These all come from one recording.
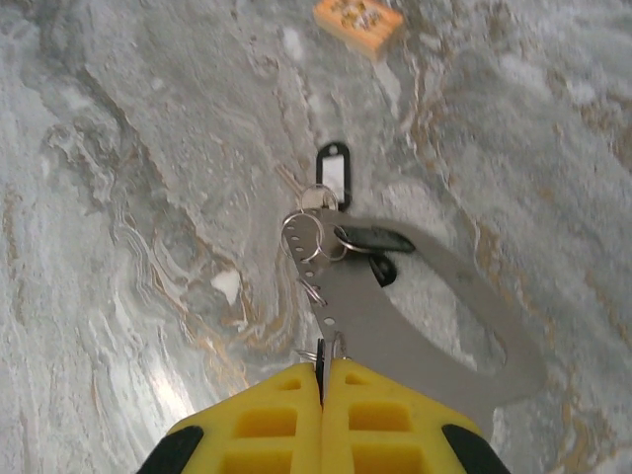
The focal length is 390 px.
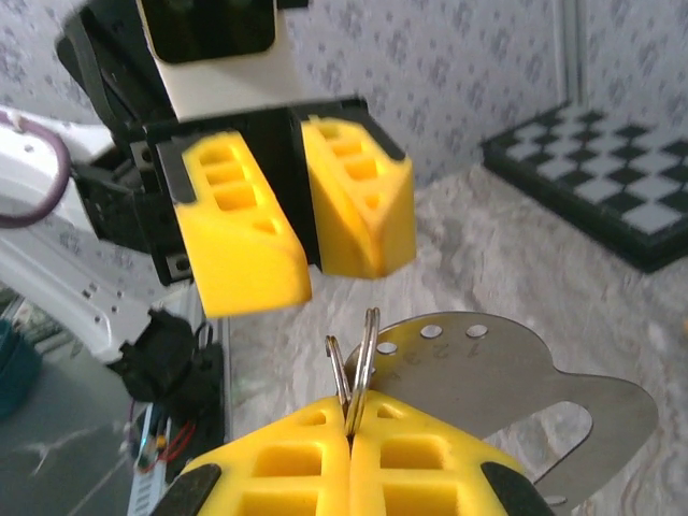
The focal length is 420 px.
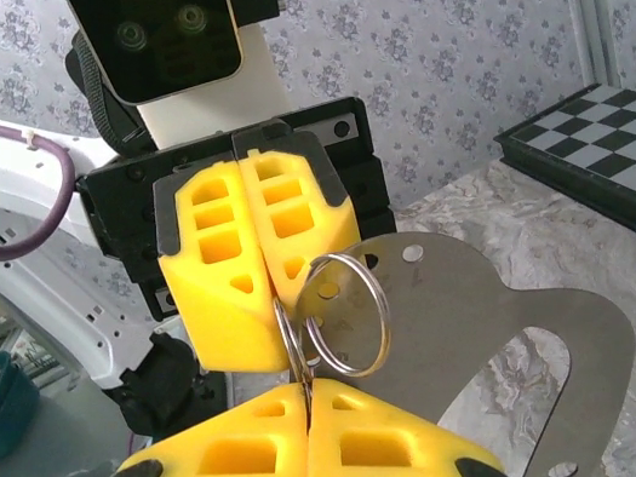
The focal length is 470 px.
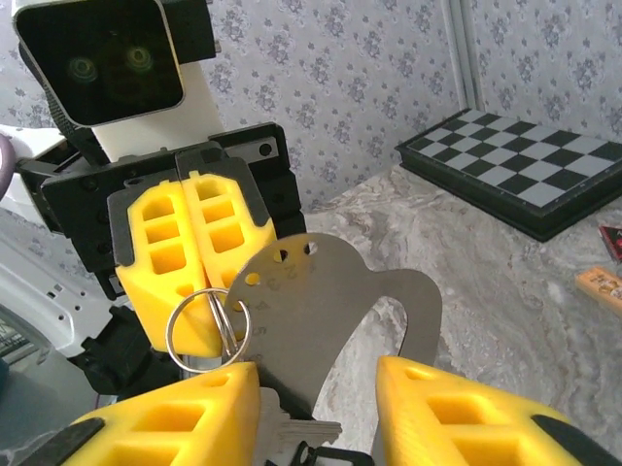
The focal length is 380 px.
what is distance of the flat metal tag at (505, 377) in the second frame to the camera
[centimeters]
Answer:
12.6 centimeters.
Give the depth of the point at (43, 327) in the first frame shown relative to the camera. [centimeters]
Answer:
27.1 centimeters.
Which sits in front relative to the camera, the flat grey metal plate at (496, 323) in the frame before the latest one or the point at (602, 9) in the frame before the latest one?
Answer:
The flat grey metal plate at (496, 323) in the frame before the latest one.
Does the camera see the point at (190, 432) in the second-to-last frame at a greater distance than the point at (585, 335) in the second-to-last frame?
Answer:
No.
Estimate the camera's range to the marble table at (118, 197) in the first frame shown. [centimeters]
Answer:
28.5 centimeters.
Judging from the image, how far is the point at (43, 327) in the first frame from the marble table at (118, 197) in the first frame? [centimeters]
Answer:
10.6 centimeters.
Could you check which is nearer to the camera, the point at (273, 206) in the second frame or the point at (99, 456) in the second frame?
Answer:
The point at (273, 206) in the second frame.
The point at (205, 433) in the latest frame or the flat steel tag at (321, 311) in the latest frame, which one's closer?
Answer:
The point at (205, 433) in the latest frame.
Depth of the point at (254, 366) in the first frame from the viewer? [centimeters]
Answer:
22.3 centimeters.
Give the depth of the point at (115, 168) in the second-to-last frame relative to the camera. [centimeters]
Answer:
15.4 centimeters.
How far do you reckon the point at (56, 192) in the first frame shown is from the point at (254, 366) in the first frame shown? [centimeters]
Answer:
21.8 centimeters.
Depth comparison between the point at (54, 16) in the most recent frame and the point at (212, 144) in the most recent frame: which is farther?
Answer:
The point at (212, 144) in the most recent frame.
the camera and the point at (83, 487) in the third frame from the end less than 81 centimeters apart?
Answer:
Yes.
